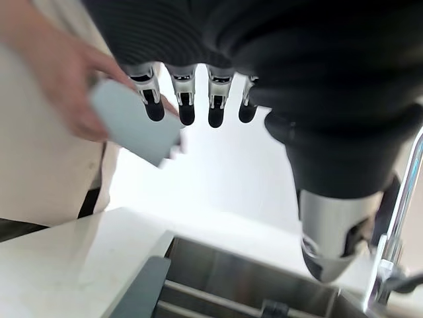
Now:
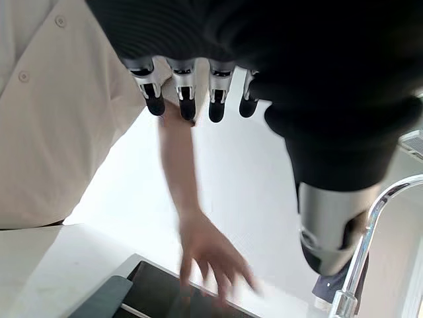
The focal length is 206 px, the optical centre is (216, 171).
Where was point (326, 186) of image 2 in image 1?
on the gripper
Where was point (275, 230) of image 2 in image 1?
hidden
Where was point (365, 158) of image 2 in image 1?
on the gripper
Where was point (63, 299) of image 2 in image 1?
[106, 289]
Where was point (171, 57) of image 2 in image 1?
on the gripper
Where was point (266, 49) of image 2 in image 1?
on the gripper
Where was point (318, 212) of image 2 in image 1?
on the gripper
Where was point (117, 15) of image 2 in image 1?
on the gripper
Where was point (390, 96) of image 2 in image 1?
on the gripper
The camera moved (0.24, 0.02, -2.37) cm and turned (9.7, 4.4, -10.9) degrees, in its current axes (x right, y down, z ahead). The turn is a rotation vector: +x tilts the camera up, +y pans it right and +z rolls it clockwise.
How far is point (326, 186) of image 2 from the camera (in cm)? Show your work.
Match in image 1: it moves with the camera, so can't triangulate
Depth by eye ~ 6.4 cm
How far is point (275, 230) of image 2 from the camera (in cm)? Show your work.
Match in image 1: hidden, so can't triangulate
Depth by eye ~ 96.3 cm
